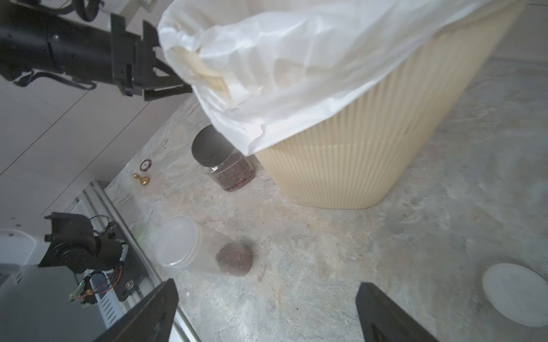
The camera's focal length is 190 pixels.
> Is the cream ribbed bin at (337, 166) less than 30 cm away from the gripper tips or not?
Yep
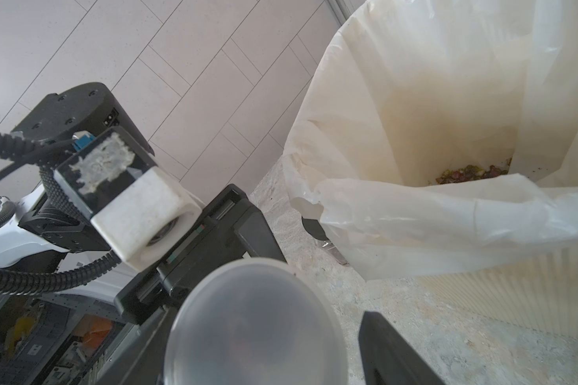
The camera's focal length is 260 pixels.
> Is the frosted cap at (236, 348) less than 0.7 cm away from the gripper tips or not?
Nope
